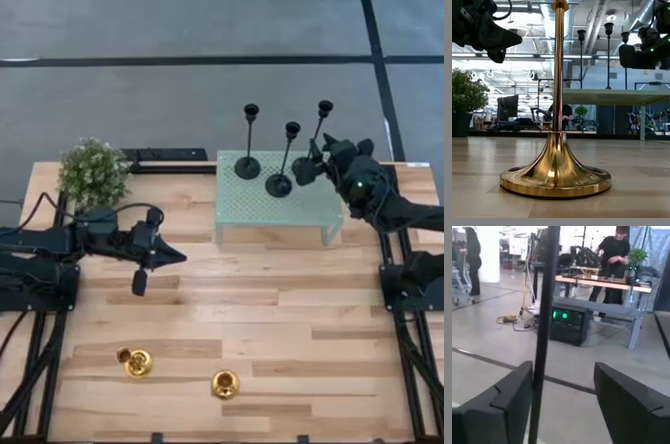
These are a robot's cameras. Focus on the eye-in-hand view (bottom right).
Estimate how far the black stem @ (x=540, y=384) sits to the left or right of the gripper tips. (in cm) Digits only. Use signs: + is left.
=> 1.3
